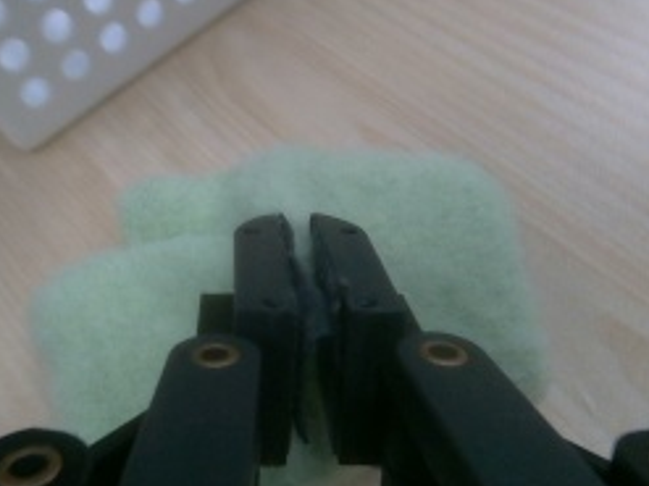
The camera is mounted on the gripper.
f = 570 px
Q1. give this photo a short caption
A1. black gripper over a soft cloth on a table

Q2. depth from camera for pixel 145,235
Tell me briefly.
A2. I'd estimate 15.9 cm.

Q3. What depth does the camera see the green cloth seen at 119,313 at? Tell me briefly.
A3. Around 13.1 cm.

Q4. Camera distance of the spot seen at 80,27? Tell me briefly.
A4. The spot seen at 80,27 sits about 15.8 cm away.

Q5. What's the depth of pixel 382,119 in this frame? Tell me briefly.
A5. The depth is 18.4 cm.

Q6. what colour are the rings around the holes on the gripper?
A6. brass or gold

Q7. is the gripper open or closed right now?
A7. it's nearly closed, with just a narrow gap between the fingers.

